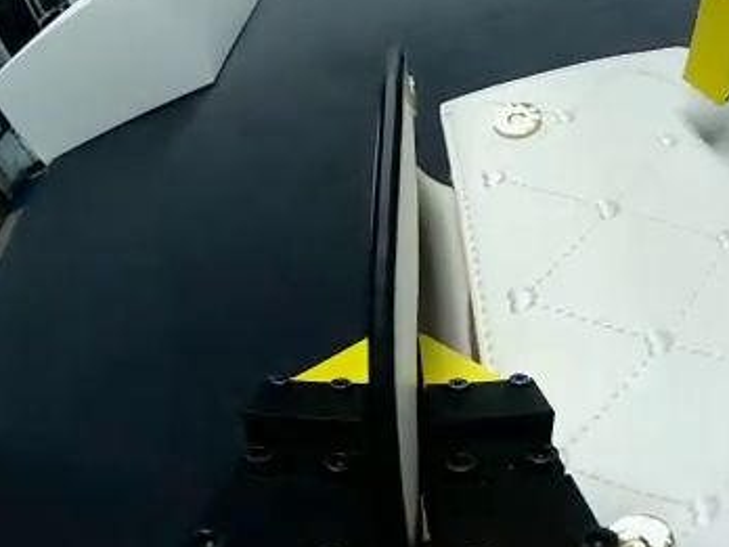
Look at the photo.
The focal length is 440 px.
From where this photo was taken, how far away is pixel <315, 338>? It's about 0.206 m away.
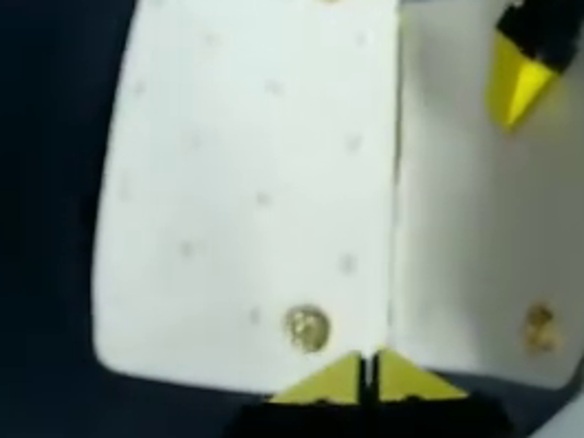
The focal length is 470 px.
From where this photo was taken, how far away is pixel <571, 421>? It's about 0.482 m away.
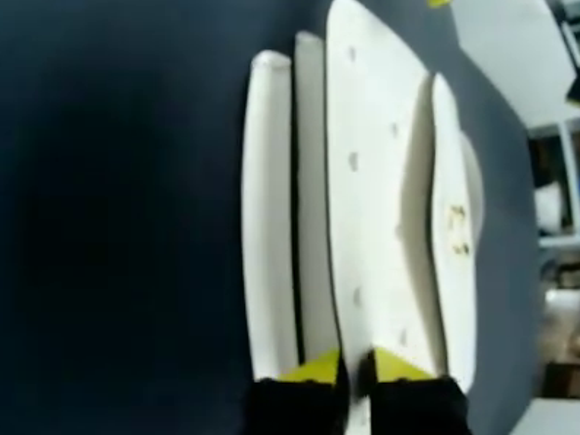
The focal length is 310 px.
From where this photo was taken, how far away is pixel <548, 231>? It's about 1.739 m away.
